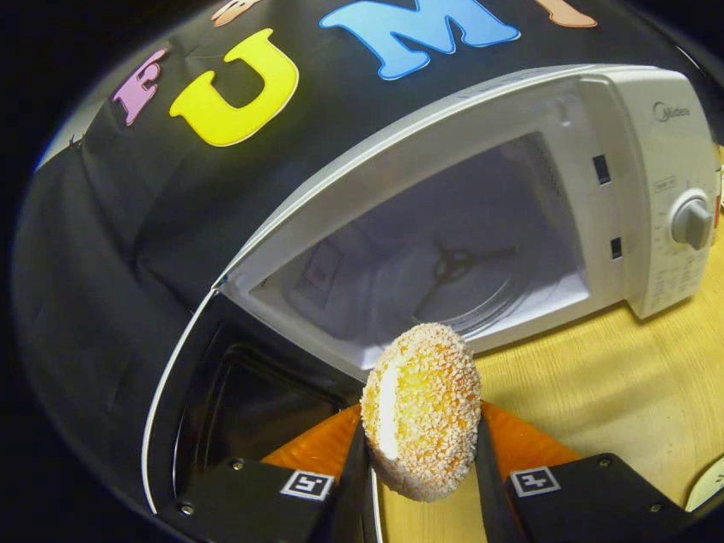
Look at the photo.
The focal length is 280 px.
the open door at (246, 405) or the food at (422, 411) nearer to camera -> the food
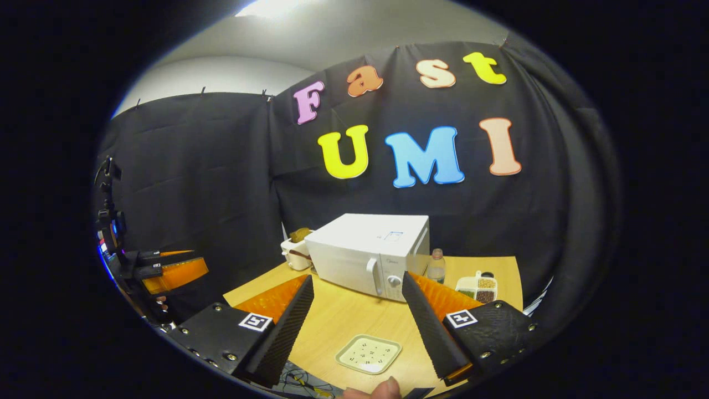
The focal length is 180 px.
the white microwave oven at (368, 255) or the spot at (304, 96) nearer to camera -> the white microwave oven at (368, 255)
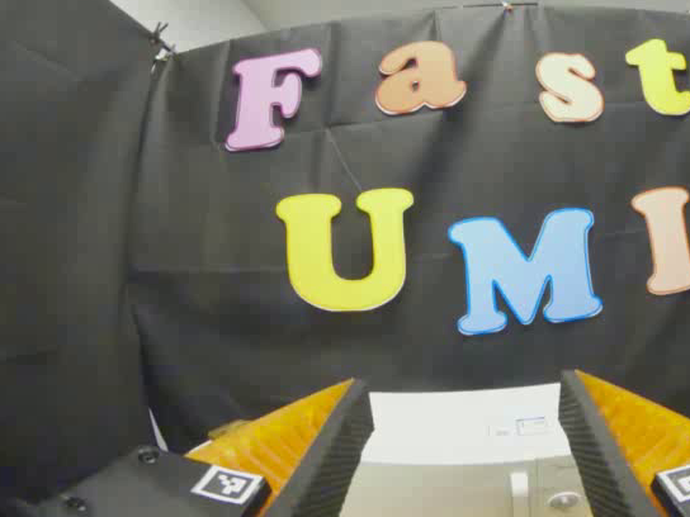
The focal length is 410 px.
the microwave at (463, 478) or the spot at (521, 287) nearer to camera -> the microwave at (463, 478)
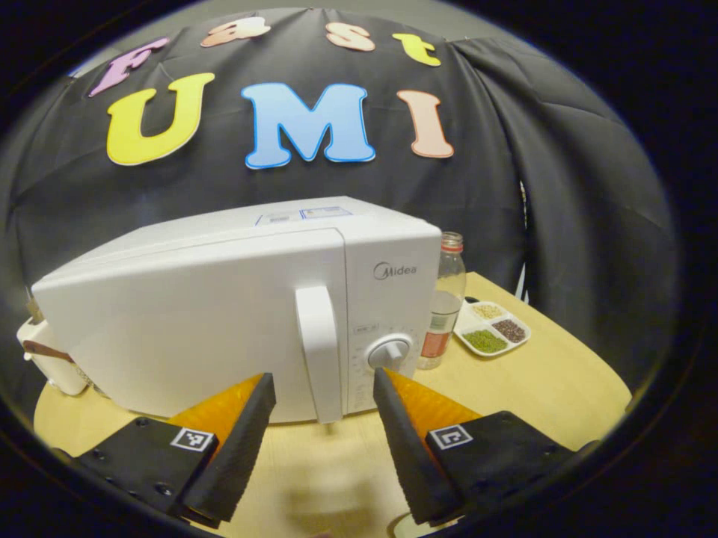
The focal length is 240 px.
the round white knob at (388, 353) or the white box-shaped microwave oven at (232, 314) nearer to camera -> the white box-shaped microwave oven
